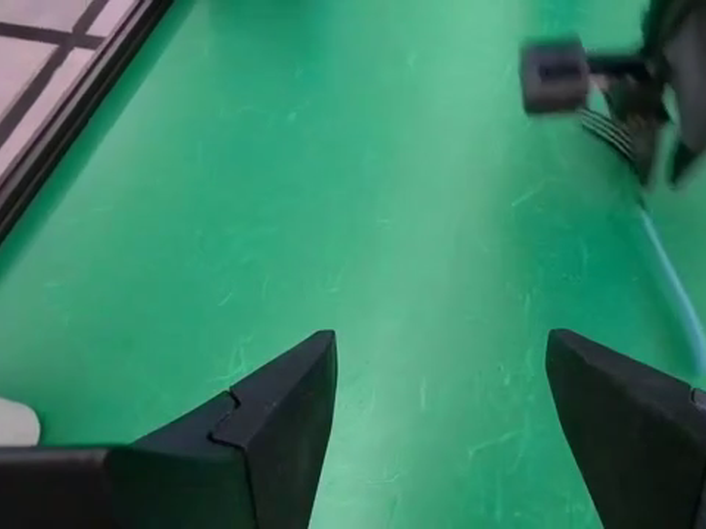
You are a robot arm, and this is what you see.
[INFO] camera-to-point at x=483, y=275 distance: 31.2 cm
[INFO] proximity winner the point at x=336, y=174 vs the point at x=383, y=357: the point at x=383, y=357
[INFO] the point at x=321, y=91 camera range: 41.0 cm
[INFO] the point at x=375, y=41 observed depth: 42.5 cm
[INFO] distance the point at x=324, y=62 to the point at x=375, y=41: 5.0 cm
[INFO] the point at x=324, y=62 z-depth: 42.4 cm
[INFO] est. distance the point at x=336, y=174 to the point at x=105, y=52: 26.2 cm
